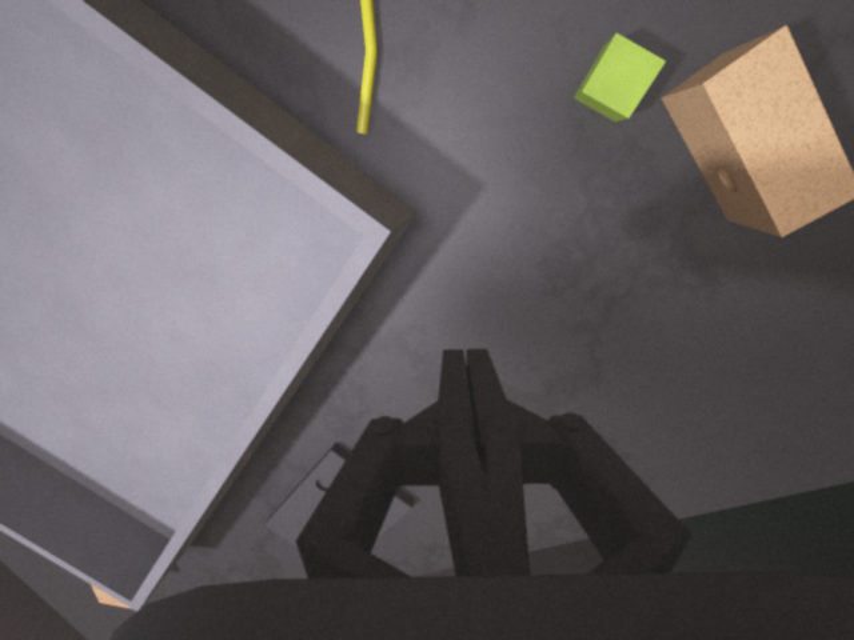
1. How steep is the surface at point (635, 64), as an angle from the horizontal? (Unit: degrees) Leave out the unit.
0
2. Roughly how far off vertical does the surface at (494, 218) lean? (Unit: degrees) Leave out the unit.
90
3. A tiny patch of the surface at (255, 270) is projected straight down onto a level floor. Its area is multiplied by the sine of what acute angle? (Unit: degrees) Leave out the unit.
90
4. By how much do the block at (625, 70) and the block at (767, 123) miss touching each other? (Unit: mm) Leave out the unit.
12
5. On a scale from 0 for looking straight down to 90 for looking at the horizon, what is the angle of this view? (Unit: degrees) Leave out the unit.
25
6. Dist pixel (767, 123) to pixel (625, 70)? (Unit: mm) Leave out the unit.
56
